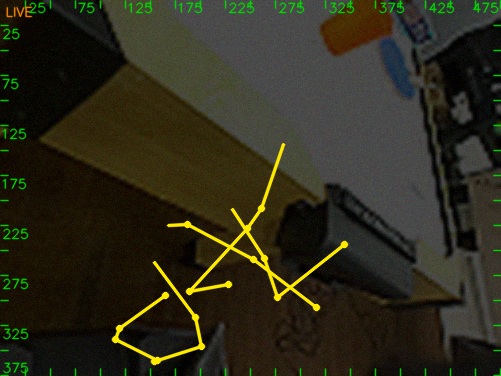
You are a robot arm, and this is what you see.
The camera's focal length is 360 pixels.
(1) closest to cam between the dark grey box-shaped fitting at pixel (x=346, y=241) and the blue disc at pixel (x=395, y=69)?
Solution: the dark grey box-shaped fitting
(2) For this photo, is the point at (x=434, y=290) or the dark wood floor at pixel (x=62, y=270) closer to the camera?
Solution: the point at (x=434, y=290)
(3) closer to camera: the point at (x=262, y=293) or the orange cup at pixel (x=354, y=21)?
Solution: the orange cup at pixel (x=354, y=21)
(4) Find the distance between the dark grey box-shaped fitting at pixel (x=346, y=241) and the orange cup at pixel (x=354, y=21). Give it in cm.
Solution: approximately 30.1cm
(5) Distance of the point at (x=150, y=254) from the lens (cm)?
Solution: approximately 111.7cm
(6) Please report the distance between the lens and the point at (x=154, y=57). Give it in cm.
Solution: approximately 25.5cm
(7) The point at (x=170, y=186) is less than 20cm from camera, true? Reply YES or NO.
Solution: NO
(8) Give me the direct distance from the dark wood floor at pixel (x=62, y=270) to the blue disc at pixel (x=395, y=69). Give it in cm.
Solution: approximately 90.5cm
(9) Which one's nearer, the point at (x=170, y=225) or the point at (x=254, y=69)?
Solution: the point at (x=254, y=69)
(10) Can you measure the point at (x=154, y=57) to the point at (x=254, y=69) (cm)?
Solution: approximately 12.8cm
